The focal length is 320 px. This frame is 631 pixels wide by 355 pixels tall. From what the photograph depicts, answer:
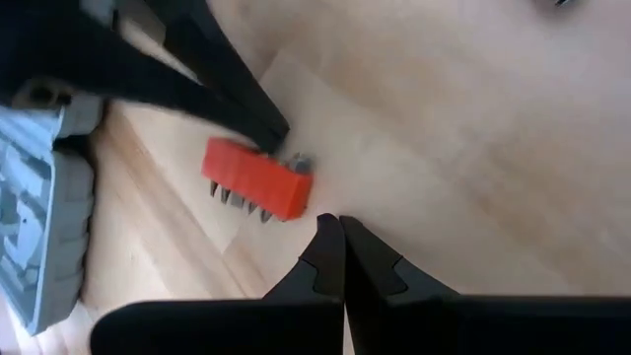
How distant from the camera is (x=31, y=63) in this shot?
84 millimetres

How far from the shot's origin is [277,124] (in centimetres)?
12.0

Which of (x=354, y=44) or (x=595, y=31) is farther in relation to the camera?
(x=354, y=44)

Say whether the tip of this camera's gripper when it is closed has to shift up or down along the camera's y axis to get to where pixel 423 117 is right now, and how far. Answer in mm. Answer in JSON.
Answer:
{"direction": "up", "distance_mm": 36}

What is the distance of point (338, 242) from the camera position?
84mm

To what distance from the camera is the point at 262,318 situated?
1.37 inches

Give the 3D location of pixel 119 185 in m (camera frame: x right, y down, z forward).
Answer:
(-0.116, 0.004, 0.190)

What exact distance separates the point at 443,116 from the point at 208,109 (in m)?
0.081

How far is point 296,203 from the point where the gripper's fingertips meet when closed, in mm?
20

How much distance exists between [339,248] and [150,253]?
0.443ft

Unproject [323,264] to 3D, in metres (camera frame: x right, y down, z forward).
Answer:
(0.002, 0.019, 0.071)

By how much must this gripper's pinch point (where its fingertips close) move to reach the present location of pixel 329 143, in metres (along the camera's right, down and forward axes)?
(-0.005, -0.031, 0.002)

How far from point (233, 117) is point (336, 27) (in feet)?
0.160

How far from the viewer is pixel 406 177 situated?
9.7cm

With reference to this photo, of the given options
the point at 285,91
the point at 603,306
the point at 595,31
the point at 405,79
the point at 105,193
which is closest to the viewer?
the point at 603,306

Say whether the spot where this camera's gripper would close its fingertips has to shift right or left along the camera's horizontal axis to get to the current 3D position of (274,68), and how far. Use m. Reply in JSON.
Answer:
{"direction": "left", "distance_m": 0.026}

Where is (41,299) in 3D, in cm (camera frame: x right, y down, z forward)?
(-17.3, 7.7, 20.2)

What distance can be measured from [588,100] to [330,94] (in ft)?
0.227

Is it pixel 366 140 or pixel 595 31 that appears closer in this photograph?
pixel 595 31

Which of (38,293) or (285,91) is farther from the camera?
(38,293)

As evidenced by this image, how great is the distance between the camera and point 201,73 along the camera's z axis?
117 millimetres

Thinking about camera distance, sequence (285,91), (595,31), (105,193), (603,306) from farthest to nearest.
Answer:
(105,193) > (285,91) > (595,31) > (603,306)

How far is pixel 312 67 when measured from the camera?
11.4 cm

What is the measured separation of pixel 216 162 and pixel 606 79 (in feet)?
0.401

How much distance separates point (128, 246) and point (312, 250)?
0.154 metres

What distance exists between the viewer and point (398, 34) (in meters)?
0.097

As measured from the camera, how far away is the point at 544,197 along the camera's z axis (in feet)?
0.257
